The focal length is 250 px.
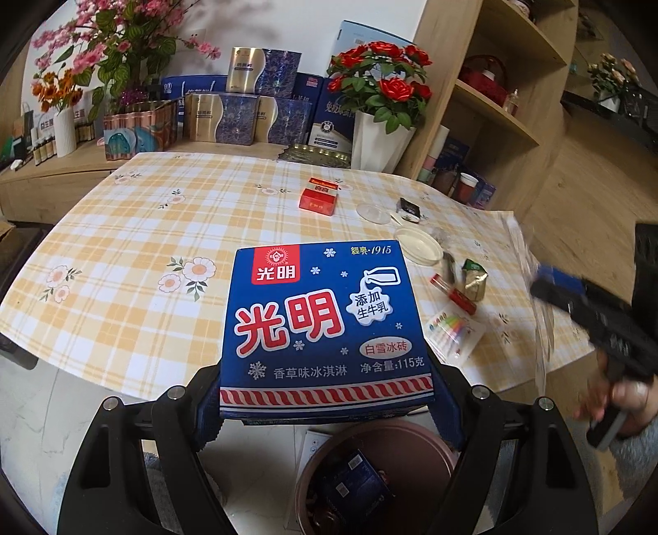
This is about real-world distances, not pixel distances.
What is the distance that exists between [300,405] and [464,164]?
117.9 cm

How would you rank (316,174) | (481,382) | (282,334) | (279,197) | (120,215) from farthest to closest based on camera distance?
(316,174)
(279,197)
(120,215)
(481,382)
(282,334)

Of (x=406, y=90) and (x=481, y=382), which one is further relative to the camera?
(x=406, y=90)

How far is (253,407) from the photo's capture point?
0.076 m

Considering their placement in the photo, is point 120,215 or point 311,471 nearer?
point 311,471

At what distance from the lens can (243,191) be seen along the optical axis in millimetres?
411

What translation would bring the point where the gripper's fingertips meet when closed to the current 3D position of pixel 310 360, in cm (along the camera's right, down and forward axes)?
(-0.6, -0.4, -4.3)

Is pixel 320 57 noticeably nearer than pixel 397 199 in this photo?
No

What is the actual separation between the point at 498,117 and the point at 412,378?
916 millimetres

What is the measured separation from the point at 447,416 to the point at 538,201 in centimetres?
101.8

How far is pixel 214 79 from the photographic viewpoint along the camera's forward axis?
60.4cm

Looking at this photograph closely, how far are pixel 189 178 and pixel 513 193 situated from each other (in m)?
0.984

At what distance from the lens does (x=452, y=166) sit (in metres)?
0.898

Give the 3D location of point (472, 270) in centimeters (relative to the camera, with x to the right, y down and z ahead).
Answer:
(23.3, -0.5, 36.1)

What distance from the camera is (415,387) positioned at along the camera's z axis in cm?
8.1

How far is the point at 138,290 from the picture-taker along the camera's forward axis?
0.705 feet

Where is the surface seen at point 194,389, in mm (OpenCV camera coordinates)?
(-48, 41, 75)

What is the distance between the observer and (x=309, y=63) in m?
0.673

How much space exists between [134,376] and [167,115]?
2.356 feet

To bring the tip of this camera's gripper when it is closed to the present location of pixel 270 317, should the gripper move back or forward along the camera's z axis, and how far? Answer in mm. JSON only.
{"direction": "back", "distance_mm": 33}

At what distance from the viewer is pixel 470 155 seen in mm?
907

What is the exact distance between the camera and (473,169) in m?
0.893

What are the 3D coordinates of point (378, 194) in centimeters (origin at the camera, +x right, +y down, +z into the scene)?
(11.8, -18.1, 55.2)

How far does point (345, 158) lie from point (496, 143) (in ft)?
2.077

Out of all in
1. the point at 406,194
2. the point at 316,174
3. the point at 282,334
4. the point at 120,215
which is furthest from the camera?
the point at 406,194

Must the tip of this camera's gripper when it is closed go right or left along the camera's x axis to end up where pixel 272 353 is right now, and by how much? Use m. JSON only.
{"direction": "left", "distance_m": 0.020}

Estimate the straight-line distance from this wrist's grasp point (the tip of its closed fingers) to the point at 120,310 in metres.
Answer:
0.217
